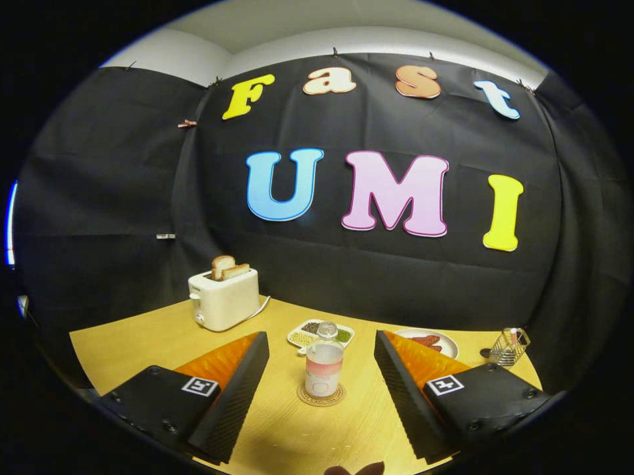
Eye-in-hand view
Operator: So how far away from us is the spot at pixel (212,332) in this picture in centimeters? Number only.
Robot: 48.3
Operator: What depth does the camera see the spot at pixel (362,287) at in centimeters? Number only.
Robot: 69.6
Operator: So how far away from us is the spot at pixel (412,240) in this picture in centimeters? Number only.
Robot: 63.4
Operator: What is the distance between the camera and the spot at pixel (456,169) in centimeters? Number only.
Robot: 57.1
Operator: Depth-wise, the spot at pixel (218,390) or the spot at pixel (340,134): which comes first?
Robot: spot at pixel (218,390)
